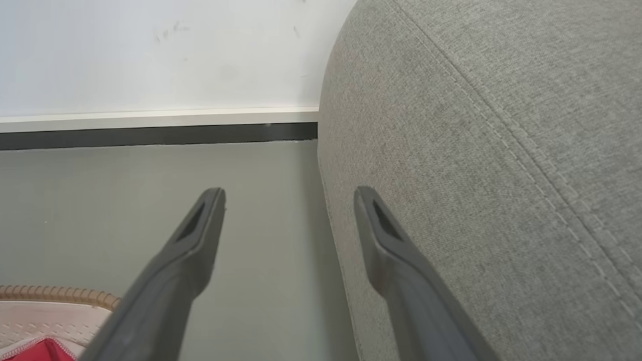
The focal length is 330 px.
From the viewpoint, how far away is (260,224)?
18.30 inches

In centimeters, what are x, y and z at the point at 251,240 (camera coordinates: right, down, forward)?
(-9.7, 8.3, 44.7)

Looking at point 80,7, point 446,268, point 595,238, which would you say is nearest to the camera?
point 595,238

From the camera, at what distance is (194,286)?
0.268 feet

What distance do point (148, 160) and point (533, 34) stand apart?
54.2cm

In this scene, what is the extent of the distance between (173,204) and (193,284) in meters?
0.440

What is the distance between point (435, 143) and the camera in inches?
6.65

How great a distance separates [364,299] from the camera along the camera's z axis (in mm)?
231

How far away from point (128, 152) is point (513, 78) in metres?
0.571

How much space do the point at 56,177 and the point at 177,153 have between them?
19.6cm

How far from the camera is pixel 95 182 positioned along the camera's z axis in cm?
49.2

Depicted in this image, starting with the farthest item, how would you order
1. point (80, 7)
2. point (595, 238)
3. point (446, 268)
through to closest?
point (80, 7), point (446, 268), point (595, 238)

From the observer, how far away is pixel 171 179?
19.99 inches

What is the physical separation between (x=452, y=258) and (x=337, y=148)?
168mm

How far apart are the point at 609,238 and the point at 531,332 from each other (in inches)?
1.56

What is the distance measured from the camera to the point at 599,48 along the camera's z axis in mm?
150

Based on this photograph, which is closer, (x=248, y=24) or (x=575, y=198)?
(x=575, y=198)

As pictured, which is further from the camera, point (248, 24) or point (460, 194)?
point (248, 24)

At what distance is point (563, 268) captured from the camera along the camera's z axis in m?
0.108

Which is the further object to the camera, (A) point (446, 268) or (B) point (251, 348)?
(B) point (251, 348)

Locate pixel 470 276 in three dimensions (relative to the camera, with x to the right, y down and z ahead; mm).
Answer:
(62, 40, 134)

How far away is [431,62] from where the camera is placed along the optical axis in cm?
19.1

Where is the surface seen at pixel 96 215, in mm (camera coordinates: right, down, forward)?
(-331, 51, 451)
